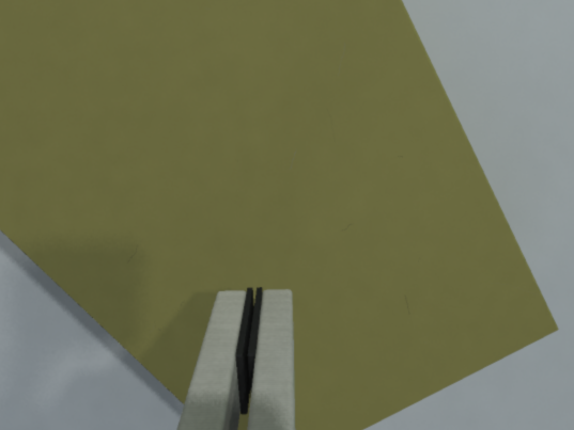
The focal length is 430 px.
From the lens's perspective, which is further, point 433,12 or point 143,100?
point 433,12

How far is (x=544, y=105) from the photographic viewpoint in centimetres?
15.9

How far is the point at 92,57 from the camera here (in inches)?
4.11

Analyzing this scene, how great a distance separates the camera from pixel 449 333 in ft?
0.478

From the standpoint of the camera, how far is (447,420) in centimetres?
22.0

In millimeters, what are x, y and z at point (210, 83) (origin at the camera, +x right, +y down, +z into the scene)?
(-20, -34, 109)

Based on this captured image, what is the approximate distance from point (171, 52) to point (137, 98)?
0.015 m

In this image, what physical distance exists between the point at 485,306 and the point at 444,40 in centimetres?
9.2

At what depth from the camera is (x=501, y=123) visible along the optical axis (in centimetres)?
16.0

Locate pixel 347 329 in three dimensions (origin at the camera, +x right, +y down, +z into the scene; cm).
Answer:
(2.0, 3.8, 14.2)

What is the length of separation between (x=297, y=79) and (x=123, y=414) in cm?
18.0

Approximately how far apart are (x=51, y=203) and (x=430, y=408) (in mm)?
196

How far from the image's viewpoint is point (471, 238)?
0.132 metres

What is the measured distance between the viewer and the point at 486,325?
0.145m

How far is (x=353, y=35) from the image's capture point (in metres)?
0.106

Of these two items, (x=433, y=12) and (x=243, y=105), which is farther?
(x=433, y=12)

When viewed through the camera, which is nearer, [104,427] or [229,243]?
[229,243]
